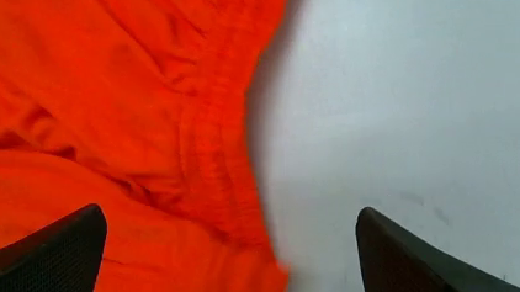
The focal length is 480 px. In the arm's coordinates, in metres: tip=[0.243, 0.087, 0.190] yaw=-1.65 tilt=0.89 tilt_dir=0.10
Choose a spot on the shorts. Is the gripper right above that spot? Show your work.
Shorts: at (40, 46)
Going straight down, the gripper lands at: (301, 184)
Gap right in the picture ≈ -0.189 m
Gap up in the picture ≈ 0.099 m
Picture right, in the arm's axes = (cos(yaw), sin(yaw)) = (cos(-1.65), sin(-1.65)) = (-0.079, -0.997)
Picture up, in the arm's axes = (-sin(yaw), cos(yaw)) = (0.997, -0.079)
Move = gap right · picture right + gap up · picture up = -0.189 · (-0.079, -0.997) + 0.099 · (0.997, -0.079) = (0.114, 0.181) m
New position = tip + move = (0.243, 0.087) + (0.114, 0.181) = (0.357, 0.268) m
Distance to move = √(0.114² + 0.181²) = 0.214 m
Lined up (within 0.02 m)? 0.214 ≥ 0.02, so no
